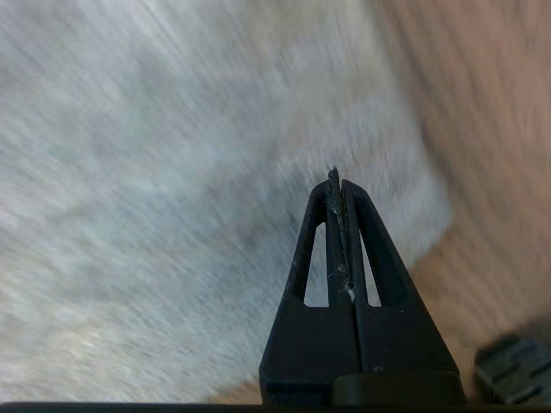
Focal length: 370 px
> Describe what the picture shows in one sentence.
A black two-fingered gripper with its tips together points over a pale grey, fuzzy rug-like surface on a brown wood-grain surface, with part of a dark ridged object at the lower right.
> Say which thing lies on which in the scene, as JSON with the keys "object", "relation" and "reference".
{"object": "pale grey fuzzy rug", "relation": "on", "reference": "brown wood-grain surface"}
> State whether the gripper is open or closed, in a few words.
Closed, or very nearly so.
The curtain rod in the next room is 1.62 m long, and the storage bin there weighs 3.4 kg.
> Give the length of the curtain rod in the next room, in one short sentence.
The curtain rod is 1.62 m long.
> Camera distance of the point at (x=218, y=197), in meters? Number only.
0.176
